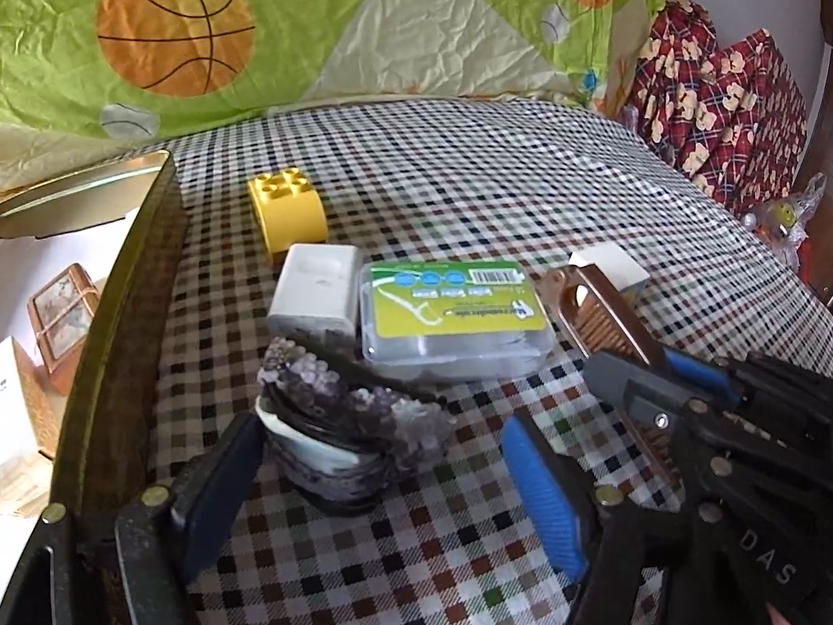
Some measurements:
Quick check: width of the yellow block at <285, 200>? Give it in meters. My estimate is 0.033 m.
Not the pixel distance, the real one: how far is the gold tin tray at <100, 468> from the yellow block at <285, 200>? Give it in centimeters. I get 14.5 cm.
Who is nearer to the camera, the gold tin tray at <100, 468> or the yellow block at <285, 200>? Looks like the gold tin tray.
